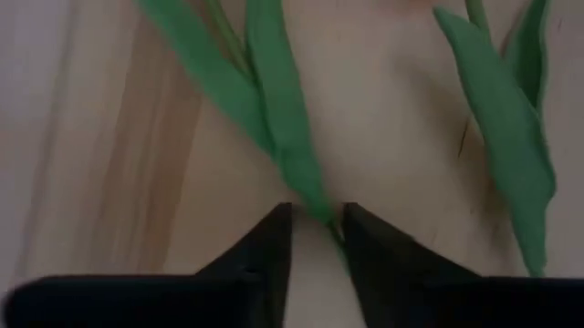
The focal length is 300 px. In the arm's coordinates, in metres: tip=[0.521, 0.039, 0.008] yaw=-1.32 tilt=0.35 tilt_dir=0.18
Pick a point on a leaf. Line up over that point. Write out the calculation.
Leaf: at (277, 128)
Where the gripper would land: (321, 218)
Gap right in the image ~ -0.016 m
Gap up in the image ~ 0.032 m
Image right, in the arm's axes = (cos(yaw), sin(yaw)) = (cos(-1.32), sin(-1.32)) = (0.248, -0.969)
Image up, in the arm's axes = (-sin(yaw), cos(yaw)) = (0.969, 0.248)
Move = gap right * image right + gap up * image up = -0.016 * (0.248, -0.969) + 0.032 * (0.969, 0.248) = (0.027, 0.023) m
Goal = tip + move = (0.521, 0.039) + (0.027, 0.023) = (0.548, 0.062) m
Distance to move = sqrt(0.027**2 + 0.023**2) = 0.035 m
Already lined up (within 0.02 m)? 0.035 >= 0.02, so no
